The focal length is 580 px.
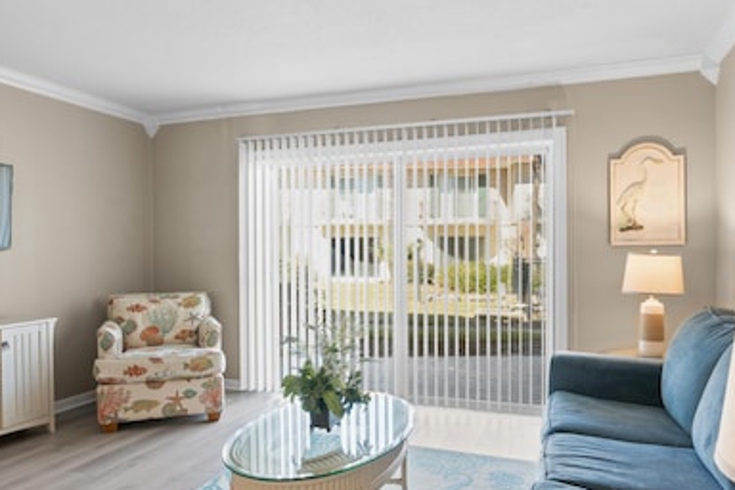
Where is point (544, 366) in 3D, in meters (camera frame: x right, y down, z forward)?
(1.28, 0.89, 4.23)

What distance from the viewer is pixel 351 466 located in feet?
6.97

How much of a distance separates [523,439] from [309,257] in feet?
7.15

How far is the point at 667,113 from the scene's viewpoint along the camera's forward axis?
4000 mm

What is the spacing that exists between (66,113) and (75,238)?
975 millimetres

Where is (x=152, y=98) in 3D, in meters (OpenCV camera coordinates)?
(-1.78, -1.20, 4.82)

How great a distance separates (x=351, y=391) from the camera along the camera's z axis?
2.56 m

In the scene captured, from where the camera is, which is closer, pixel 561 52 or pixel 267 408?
pixel 561 52

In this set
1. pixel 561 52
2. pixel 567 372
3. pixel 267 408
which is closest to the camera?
pixel 567 372

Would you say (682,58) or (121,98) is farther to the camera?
(121,98)

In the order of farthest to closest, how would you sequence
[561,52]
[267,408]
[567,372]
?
[267,408], [561,52], [567,372]

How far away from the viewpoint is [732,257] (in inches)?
136

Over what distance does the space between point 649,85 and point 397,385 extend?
281 centimetres

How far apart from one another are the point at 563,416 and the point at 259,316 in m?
3.01

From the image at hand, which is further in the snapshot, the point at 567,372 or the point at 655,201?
the point at 655,201

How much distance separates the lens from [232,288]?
5.12 meters

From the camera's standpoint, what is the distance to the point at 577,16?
10.6ft

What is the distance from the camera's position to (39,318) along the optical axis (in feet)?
13.3

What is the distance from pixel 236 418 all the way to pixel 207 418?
21 cm

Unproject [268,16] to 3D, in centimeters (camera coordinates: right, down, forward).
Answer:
(-53, -122, 315)

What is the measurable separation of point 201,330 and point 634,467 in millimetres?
3254

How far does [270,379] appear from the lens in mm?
5001

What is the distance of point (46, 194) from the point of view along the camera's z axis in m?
4.40
